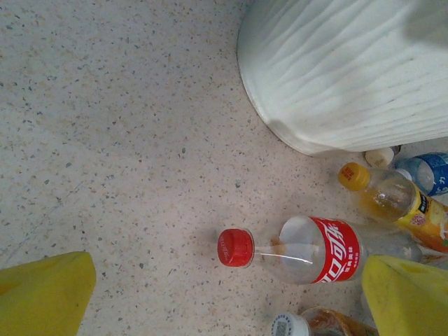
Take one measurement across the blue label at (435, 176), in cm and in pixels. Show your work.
Real size ~ 5.6 cm
Edges: (431, 153), (439, 194)
Size in pixels = sqrt((439 - 431)**2 + (194 - 153)**2) = 42 px
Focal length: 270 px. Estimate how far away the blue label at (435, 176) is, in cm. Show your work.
Depth = focal length * real size / size in pixels = 270 * 5.6 / 42 = 36.0 cm
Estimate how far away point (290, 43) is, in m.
0.230
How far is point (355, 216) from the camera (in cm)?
35.1
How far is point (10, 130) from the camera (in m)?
0.194
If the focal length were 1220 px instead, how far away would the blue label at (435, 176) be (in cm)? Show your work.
Depth = focal length * real size / size in pixels = 1220 * 5.6 / 42 = 162.7 cm
